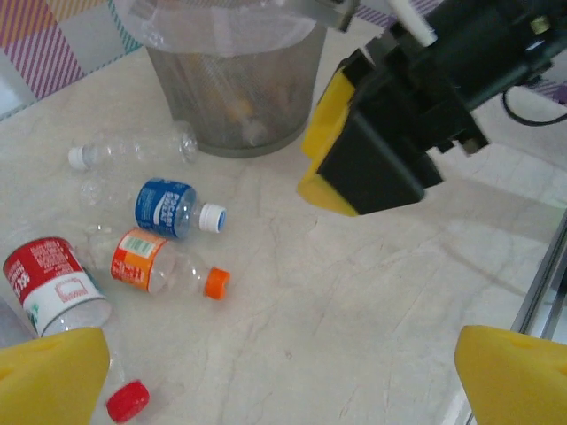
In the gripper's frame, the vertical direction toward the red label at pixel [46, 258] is down.
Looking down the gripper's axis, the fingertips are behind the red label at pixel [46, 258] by 211 mm.
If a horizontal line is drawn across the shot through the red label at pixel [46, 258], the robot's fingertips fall below it.
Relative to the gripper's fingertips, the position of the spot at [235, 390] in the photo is lower.
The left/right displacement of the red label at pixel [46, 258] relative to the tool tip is 223 mm to the left.
